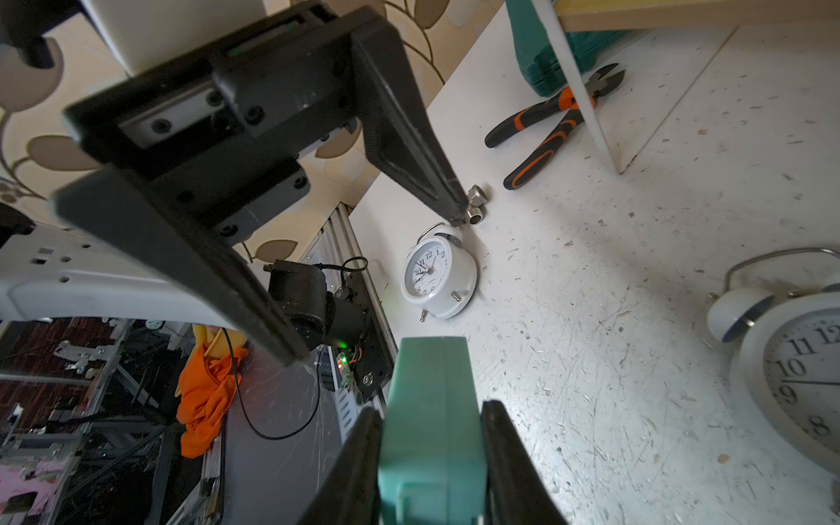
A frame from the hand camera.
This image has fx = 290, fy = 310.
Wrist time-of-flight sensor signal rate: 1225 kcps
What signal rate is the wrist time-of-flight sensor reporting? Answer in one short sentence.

The sensor reports a signal rate of 1225 kcps.

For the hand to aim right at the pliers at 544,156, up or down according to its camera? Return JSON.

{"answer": "up"}

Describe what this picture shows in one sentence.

A dark gripper holds a pale green block near a scuffed white table with two white alarm clocks and a pair of pliers on it, while another robot arm's black gripper reaches in from the left.

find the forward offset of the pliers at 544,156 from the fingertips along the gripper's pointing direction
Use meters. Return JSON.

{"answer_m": 0.262}

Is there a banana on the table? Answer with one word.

No

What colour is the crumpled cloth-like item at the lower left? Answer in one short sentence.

It is mostly bright orange.

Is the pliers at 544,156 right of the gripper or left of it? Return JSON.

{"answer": "right"}

